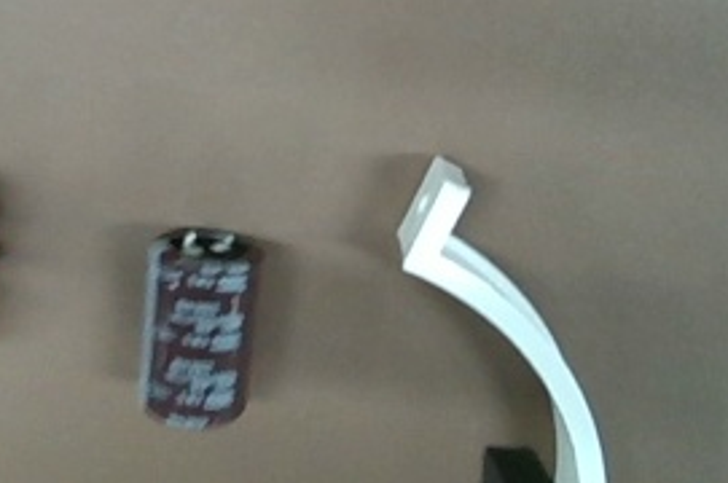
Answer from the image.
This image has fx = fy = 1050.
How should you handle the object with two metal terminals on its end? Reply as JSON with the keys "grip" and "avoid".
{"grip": "gently around the sides of its body", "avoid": "touching or bridging the metal terminals, as it may hold a charge"}
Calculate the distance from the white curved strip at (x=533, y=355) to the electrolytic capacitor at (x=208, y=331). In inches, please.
3.3
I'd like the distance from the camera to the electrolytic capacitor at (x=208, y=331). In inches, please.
10.6
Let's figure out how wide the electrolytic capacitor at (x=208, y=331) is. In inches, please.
1.1
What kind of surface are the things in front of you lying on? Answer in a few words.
A plain, brownish surface
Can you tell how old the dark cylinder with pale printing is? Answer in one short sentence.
No, I can't tell its age from this photo.
